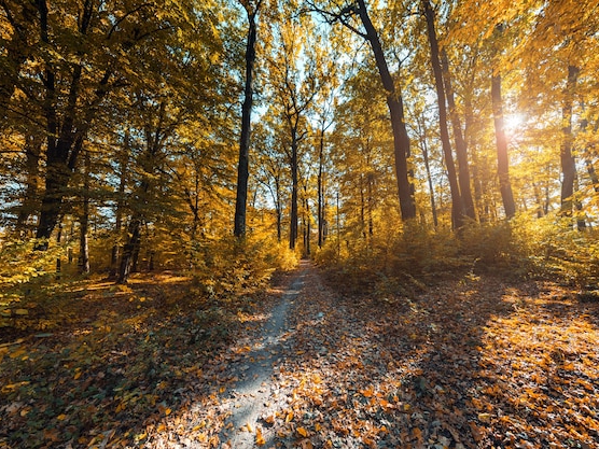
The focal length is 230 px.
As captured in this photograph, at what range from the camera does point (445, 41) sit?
4.74m

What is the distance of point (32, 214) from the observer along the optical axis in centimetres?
603

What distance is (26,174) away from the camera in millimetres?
5736

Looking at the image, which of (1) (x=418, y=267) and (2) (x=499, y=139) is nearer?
(1) (x=418, y=267)

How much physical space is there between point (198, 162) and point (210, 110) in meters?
1.90

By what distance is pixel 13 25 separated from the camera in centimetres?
542

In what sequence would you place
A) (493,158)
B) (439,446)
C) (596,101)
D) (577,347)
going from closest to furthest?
(439,446) → (577,347) → (596,101) → (493,158)

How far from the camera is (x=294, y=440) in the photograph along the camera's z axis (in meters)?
2.54

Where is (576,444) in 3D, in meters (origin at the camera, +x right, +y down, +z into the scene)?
(2.52, 1.99, 2.04)

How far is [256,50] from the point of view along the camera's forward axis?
41.2 feet

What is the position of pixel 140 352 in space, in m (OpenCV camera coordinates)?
(-2.66, 2.15, 3.97)

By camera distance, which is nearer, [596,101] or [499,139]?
[596,101]

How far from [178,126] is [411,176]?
14.0m

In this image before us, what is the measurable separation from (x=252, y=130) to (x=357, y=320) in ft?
55.3

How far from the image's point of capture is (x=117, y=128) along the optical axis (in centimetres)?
670

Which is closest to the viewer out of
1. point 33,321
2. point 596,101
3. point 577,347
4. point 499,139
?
point 577,347

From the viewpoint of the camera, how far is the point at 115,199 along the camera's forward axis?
5.63 meters

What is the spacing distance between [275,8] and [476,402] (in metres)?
15.2

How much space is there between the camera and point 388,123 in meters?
12.9

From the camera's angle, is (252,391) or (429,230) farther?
(429,230)

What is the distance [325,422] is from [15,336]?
6039 mm

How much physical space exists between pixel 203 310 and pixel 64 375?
2.28m

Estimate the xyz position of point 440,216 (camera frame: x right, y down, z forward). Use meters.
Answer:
(12.91, -0.69, 20.94)
